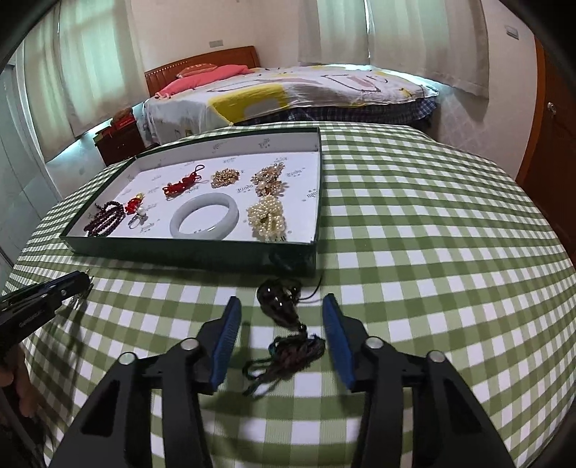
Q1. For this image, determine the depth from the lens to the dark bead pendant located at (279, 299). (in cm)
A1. approximately 13.0 cm

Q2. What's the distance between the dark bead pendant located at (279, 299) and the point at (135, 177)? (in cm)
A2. approximately 36.7 cm

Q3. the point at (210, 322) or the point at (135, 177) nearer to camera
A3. the point at (210, 322)

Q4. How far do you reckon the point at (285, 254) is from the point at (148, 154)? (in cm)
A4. approximately 34.5 cm

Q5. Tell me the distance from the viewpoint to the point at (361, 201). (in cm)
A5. approximately 20.2 cm

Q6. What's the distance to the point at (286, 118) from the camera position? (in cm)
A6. approximately 55.0 cm

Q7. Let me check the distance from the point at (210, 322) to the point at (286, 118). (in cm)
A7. approximately 60.9 cm

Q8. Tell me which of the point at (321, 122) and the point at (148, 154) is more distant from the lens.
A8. the point at (321, 122)

